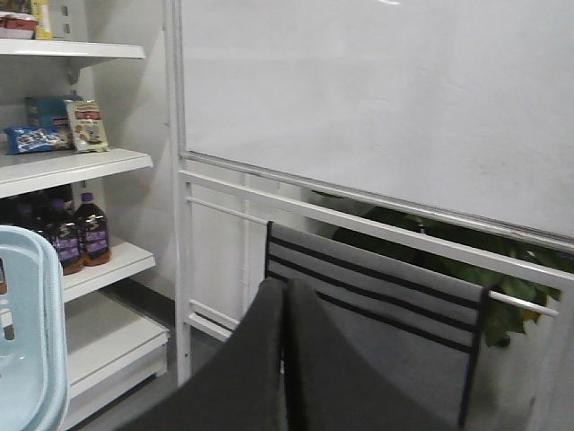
- Give the vertical distance between the gripper's pointing direction and the light blue basket in the hand-mounted camera view. A rough figure will do.
- 0.17 metres down.
- In gripper-forward terms, how far away is the light blue basket from the tips? A rough figure will do.
- 0.19 metres.
- Must the end effector translate rightward to align with the light blue basket? True or false?
- False.
